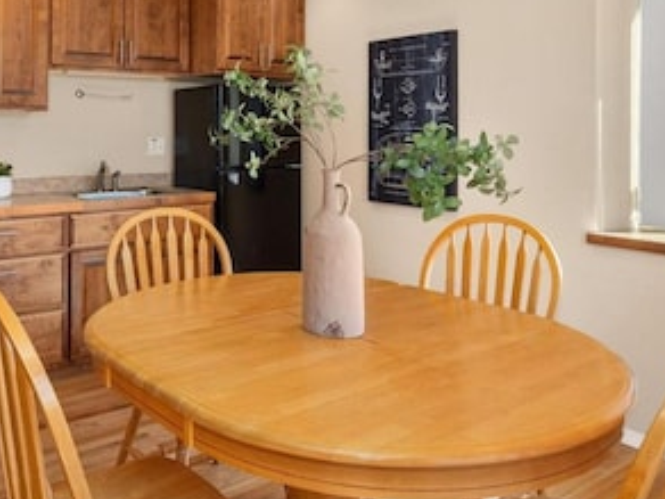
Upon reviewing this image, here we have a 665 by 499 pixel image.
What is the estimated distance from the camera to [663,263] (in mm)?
2749

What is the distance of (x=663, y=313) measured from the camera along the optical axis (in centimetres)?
277

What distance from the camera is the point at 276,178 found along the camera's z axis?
4.05 m

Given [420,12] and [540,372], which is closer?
[540,372]

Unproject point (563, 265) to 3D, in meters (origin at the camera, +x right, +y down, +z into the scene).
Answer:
(0.97, 0.05, 3.08)

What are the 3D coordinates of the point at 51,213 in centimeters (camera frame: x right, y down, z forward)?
(-136, -18, 332)

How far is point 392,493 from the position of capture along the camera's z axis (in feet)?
3.83

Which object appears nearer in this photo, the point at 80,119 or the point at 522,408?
the point at 522,408

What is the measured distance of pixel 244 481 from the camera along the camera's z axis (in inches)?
102

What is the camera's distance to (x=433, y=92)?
3.50 metres

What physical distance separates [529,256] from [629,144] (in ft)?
2.04

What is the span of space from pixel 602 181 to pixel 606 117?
0.26 m

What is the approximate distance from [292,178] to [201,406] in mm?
3000

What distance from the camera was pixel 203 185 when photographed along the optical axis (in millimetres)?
3995

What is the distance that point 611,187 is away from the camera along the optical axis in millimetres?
2964

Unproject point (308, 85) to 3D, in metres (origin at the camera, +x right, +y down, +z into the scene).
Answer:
(-0.06, -0.40, 1.66)

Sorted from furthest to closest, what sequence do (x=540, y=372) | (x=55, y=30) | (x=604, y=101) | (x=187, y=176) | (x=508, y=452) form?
1. (x=187, y=176)
2. (x=55, y=30)
3. (x=604, y=101)
4. (x=540, y=372)
5. (x=508, y=452)

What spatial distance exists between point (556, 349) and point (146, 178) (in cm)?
314

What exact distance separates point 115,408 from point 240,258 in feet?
3.67

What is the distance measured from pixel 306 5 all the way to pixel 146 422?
8.44 ft

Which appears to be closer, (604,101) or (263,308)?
(263,308)

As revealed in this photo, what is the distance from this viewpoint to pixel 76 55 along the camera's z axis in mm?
3550

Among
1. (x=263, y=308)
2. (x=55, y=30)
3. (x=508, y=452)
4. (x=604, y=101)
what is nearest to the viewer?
(x=508, y=452)
